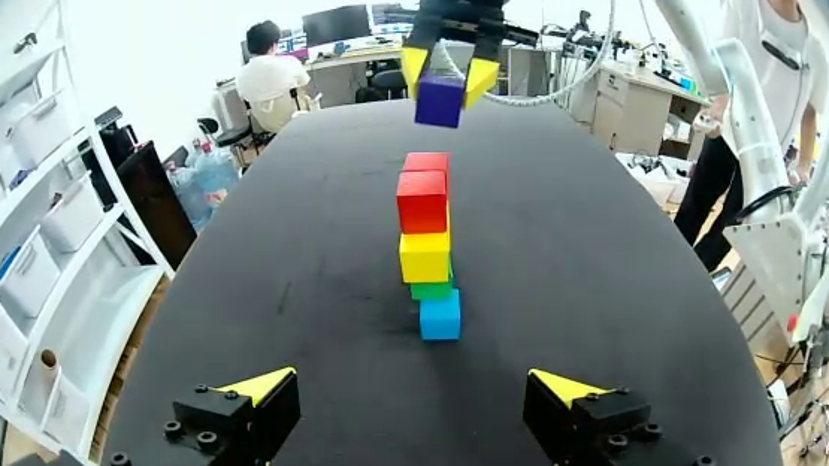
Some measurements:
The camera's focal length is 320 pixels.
If you crop this photo from the bottom edge upward, is the yellow cube at pixel (423, 253) the last of the two to be cut away, compared with the purple cube at pixel (441, 94)?
No.

If pixels are streamed from the bottom row upward, does the blue cube at pixel (441, 315) arrive after the red cube at pixel (420, 193)?
No.

